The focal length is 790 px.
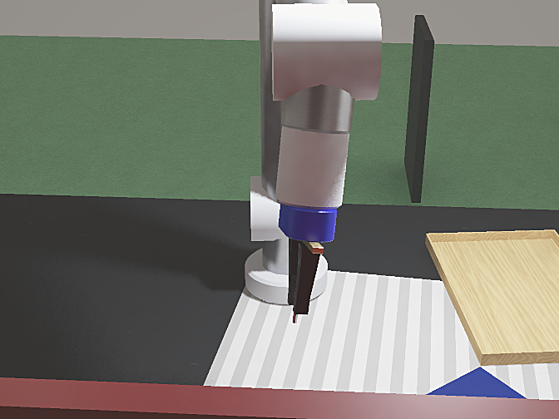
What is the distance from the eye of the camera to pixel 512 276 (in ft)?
3.772

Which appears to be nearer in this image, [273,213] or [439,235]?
[273,213]

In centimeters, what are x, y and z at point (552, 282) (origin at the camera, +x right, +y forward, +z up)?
(39.4, 113.5, -10.5)

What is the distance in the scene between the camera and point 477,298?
1.099 metres

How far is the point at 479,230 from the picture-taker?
1.285m

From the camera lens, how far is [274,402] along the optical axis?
366 mm

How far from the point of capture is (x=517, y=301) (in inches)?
42.94

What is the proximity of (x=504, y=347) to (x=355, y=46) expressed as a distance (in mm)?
483

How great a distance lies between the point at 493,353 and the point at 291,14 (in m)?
0.497

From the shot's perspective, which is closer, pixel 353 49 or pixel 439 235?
pixel 353 49

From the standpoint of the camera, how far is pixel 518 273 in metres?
1.158

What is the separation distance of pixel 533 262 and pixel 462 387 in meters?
0.340

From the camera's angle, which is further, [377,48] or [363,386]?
[363,386]

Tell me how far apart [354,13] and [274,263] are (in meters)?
0.457

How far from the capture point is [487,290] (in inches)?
43.93

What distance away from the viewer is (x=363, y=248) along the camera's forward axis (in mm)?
1231

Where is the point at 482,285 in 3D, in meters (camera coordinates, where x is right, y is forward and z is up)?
(0.289, 1.128, -0.109)
